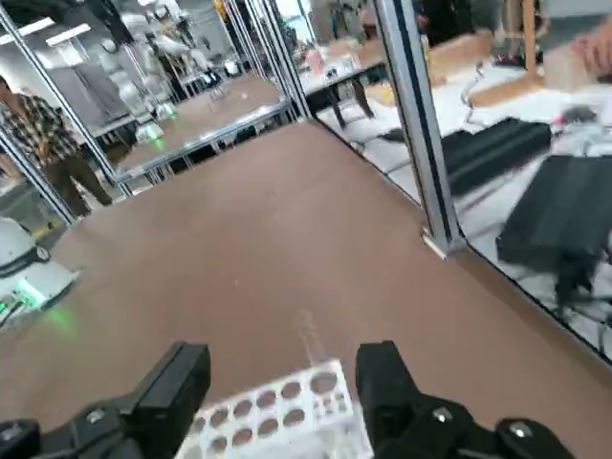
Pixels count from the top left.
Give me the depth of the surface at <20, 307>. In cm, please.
Its depth is about 111.5 cm.
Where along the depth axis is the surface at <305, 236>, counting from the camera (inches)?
The surface at <305, 236> sits about 33.3 in away.
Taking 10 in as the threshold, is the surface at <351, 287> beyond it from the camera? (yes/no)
Yes.
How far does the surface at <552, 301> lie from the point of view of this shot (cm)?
Roughly 47.7 cm from the viewpoint.
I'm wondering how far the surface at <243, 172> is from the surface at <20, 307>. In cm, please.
Close to 82.5 cm.
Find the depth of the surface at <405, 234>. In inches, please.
I'd estimate 28.0 in.
